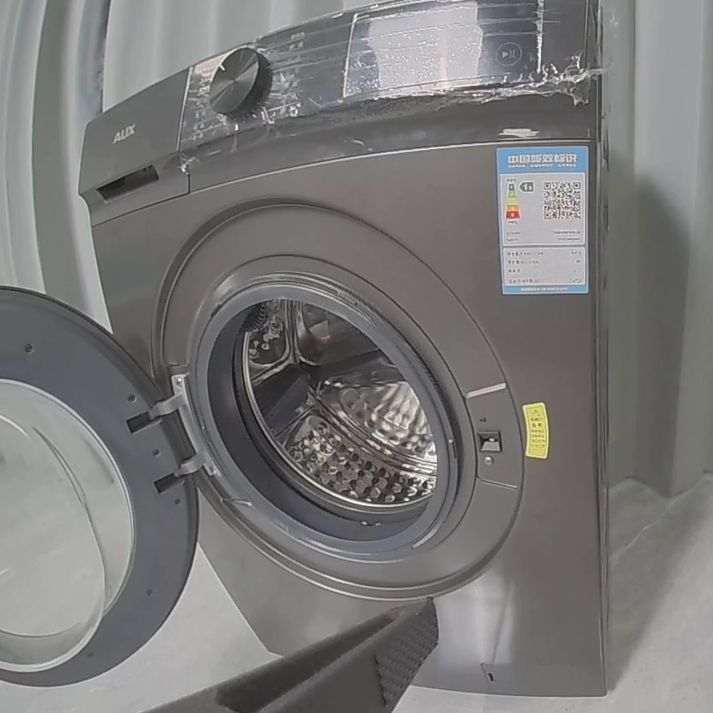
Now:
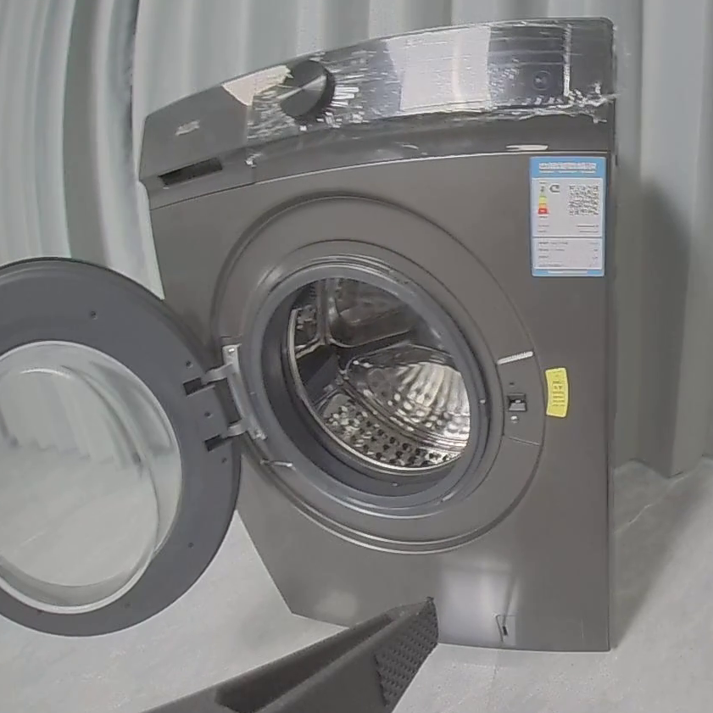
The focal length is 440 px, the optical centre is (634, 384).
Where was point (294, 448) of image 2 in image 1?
[252, 487]
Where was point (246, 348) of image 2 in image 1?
[193, 378]
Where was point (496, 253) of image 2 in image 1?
[459, 267]
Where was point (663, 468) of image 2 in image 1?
[662, 487]
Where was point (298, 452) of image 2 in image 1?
[257, 491]
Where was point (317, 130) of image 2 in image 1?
[251, 128]
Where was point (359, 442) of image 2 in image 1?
[330, 470]
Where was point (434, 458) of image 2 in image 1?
[412, 486]
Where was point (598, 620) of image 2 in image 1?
[594, 661]
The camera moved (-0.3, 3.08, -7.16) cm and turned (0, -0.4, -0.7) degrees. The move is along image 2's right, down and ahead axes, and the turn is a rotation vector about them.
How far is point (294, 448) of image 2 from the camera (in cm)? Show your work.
Match in image 1: (252, 487)
Lens distortion: too large to triangulate
Estimated depth ~ 48.9 cm
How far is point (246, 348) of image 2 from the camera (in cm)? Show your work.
Match in image 1: (193, 378)
Lens distortion: too large to triangulate
Estimated depth ~ 43.2 cm
